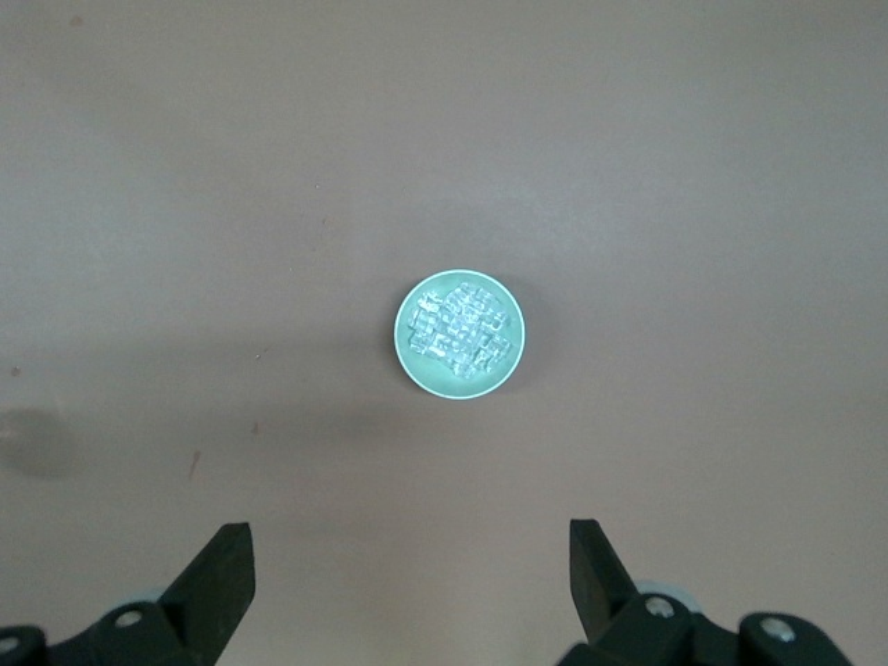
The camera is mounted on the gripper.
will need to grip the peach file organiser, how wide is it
Not visible
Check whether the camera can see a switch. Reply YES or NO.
NO
How wide does the bowl measure?
13.7 centimeters
